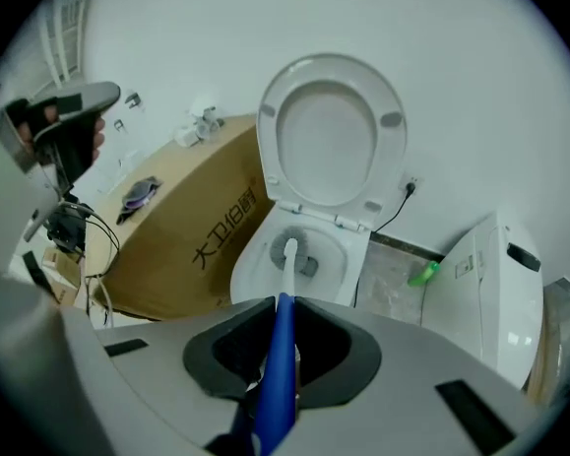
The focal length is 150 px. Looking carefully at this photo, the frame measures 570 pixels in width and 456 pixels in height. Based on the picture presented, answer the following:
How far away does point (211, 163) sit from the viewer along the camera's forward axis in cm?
36.9

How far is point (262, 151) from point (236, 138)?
11.1cm

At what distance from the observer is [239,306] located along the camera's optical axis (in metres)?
0.086

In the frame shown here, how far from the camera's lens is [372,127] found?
226 millimetres

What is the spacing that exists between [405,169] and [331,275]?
468 millimetres

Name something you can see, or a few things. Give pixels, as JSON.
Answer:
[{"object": "bowl", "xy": [342, 263]}]

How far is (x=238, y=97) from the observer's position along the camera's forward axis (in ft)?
1.601

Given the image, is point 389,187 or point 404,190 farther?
point 404,190

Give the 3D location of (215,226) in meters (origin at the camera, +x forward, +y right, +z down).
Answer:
(0.456, -0.226, -0.006)

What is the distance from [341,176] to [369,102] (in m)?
0.174

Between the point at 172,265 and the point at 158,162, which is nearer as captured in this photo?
the point at 172,265

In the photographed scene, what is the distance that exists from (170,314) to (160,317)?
36 millimetres

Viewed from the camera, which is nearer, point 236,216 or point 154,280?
point 154,280

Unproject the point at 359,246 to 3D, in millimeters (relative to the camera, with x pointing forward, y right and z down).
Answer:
(408, 220, 55)

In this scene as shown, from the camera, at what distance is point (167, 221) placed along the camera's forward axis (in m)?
0.310

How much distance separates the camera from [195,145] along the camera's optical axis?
0.465 m

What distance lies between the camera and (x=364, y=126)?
23.5 cm

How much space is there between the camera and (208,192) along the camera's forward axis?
1.302 ft
